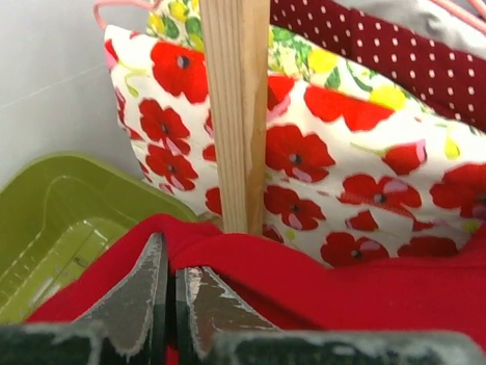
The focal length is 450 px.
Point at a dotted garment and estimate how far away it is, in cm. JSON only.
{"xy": [479, 93], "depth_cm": 30.1}
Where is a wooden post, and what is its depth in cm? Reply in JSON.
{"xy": [241, 124], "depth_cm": 28.7}
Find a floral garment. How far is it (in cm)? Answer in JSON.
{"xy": [387, 183], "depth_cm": 29.7}
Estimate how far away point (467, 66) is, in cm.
30.5
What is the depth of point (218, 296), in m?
0.09
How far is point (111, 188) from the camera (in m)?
0.59
